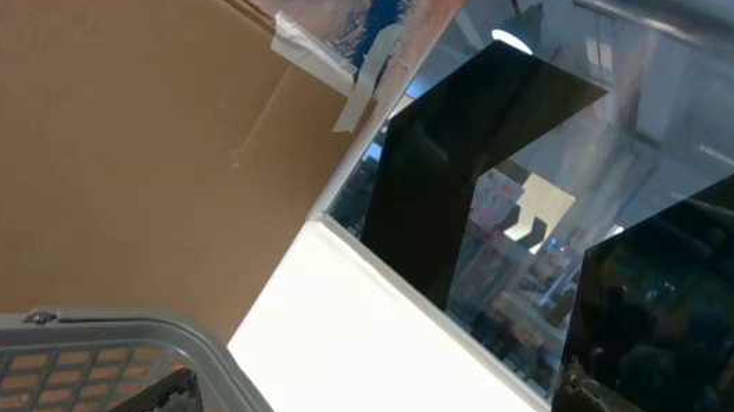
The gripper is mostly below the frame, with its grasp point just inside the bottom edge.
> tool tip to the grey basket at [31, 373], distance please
Distance from the claw tips to the grey basket at [31, 373] is estimated at 17.0in.
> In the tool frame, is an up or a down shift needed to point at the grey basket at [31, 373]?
In the end effector's frame, the vertical direction toward the grey basket at [31, 373] is down.
